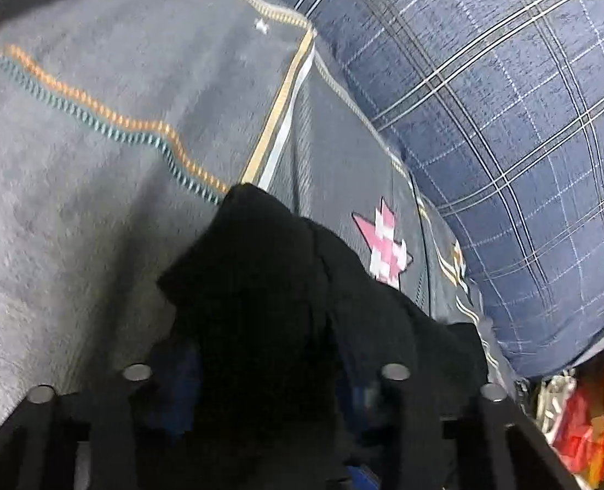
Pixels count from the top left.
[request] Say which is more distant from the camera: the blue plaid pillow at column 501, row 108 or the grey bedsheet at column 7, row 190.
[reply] the blue plaid pillow
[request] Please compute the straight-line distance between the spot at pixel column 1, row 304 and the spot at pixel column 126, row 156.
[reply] 3.5 in
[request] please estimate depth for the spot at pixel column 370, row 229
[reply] 10.3 in
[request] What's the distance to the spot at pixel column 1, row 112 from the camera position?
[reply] 3.8 in
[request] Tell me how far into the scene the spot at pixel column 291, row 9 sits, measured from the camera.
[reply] 10.5 in
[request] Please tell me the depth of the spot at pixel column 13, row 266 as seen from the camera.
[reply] 3.8 in
